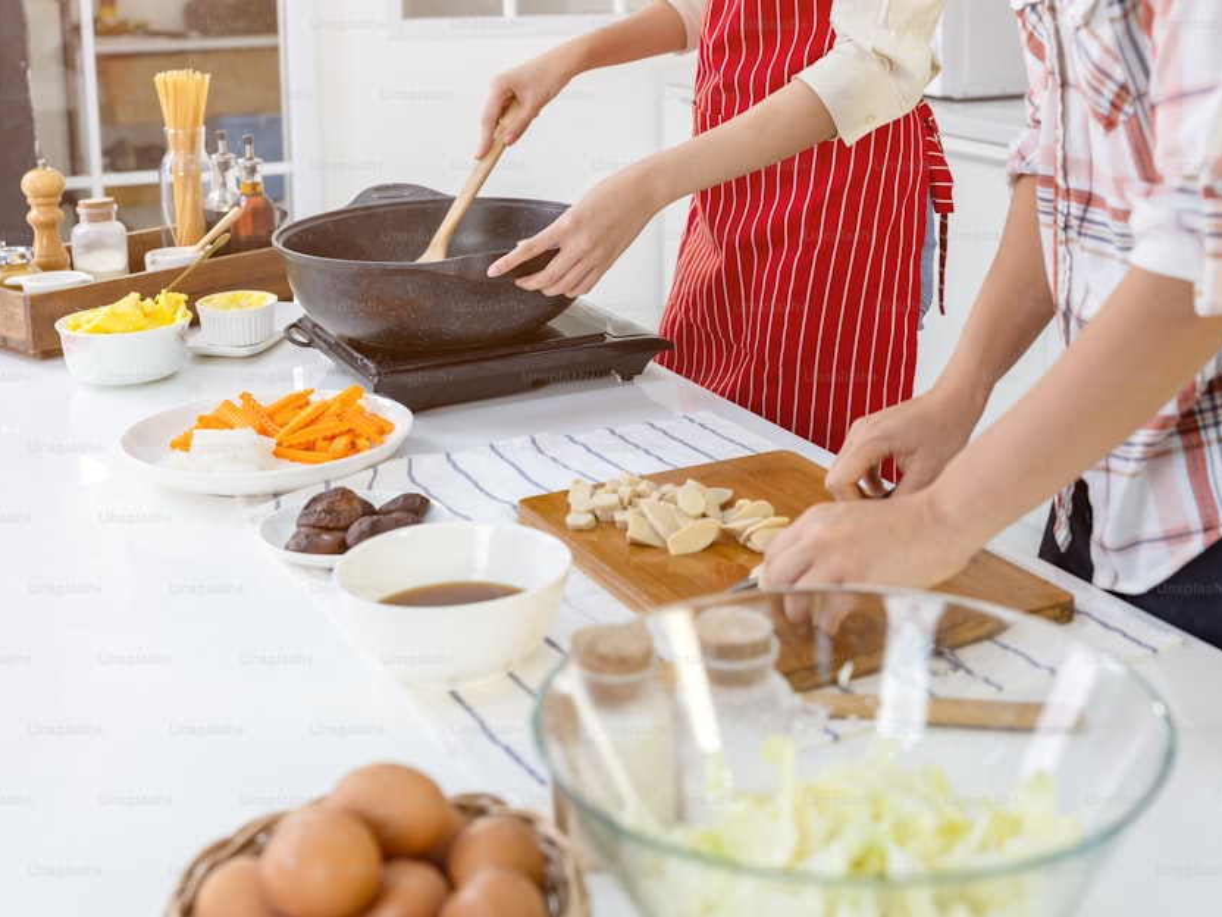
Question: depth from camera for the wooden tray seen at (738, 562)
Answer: 1.59 m.

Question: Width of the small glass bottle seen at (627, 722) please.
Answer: 0.05 m.

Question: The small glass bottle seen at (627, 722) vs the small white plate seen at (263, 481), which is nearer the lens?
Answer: The small glass bottle.

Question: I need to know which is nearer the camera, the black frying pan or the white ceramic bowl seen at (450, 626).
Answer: The white ceramic bowl.

